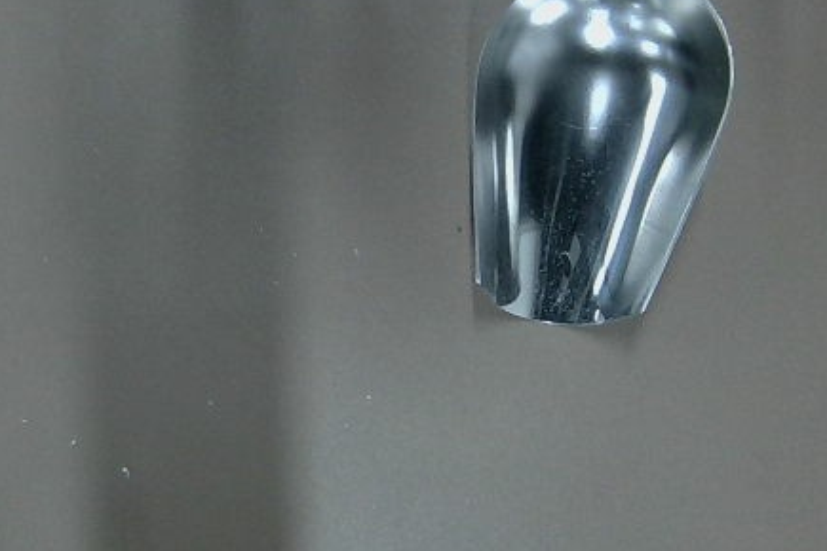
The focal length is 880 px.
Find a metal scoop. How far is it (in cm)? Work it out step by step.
Location: (603, 84)
Edges: (491, 32), (730, 85)
Size in the image = √((730 - 491)² + (85 - 32)²) = 245 px
Actual size ≈ 9.2 cm
Depth = focal length · actual size / size in the image = 880 · 9.2 / 245 = 33.0 cm
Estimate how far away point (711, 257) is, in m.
0.37
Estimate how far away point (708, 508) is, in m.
0.37
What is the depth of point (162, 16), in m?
0.39
